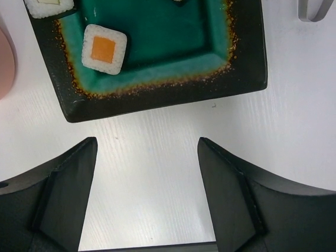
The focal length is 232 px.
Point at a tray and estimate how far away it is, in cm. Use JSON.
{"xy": [242, 57], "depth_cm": 20.7}
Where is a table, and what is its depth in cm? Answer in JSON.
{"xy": [288, 146], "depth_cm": 24.9}
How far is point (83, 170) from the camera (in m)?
0.121
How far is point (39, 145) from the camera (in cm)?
29.8
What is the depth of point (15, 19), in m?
0.247
